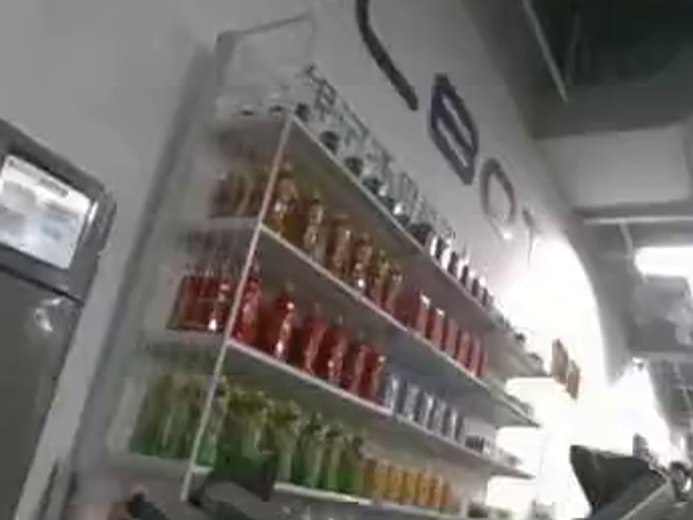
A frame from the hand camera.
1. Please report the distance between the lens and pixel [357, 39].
2.87m
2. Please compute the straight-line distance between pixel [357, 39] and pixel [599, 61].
2.71m
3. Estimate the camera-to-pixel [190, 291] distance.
1.80m
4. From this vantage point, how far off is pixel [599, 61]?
4.82m
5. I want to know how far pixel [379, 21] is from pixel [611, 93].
2.37m
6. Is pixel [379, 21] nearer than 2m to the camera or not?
no
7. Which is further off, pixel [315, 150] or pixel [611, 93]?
pixel [611, 93]
